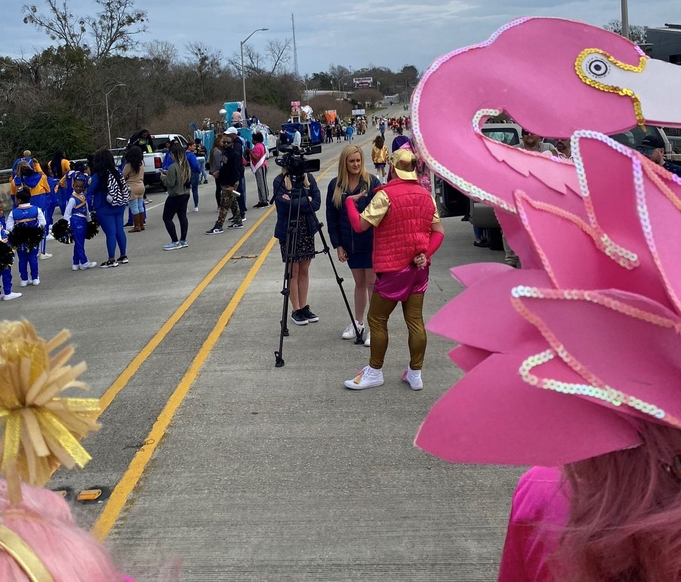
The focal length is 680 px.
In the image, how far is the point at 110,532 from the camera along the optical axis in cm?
368

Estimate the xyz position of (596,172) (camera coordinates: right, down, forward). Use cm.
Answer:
(34, -16, 91)

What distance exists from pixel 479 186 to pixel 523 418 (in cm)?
36

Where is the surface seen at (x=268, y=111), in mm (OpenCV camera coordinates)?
(-7503, -18666, 70812)

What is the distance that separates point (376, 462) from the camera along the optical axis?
4.33 meters

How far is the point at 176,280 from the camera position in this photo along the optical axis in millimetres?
9875

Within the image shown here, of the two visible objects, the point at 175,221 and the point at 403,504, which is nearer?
the point at 403,504

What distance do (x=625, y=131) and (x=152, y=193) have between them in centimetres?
2329

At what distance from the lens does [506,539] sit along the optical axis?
1390mm

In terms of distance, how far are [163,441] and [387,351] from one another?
7.80 feet

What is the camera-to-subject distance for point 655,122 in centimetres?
109

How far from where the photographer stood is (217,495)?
4012 millimetres

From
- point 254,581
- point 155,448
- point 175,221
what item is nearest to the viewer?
point 254,581

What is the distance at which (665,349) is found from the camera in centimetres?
90

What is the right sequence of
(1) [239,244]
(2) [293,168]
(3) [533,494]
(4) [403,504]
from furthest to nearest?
(1) [239,244], (2) [293,168], (4) [403,504], (3) [533,494]

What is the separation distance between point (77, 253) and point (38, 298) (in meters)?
1.93

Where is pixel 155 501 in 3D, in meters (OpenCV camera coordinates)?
(-1.07, 1.22, 3.96)

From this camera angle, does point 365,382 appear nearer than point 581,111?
No

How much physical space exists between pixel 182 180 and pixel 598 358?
37.8 ft

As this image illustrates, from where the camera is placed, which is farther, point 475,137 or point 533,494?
point 533,494

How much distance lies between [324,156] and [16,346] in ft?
119

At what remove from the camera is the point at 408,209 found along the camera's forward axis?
16.3 feet

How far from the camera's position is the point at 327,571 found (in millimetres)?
3291
